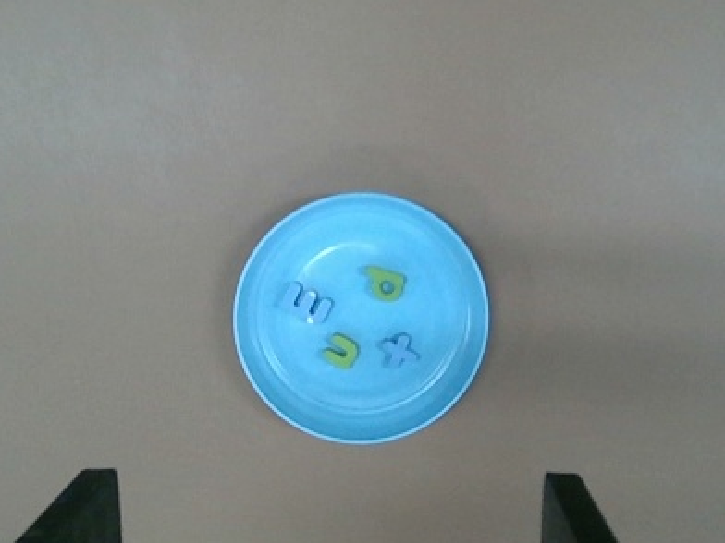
### Confirm or deny: the blue plate is wider than 10 centimeters. True or false?
true

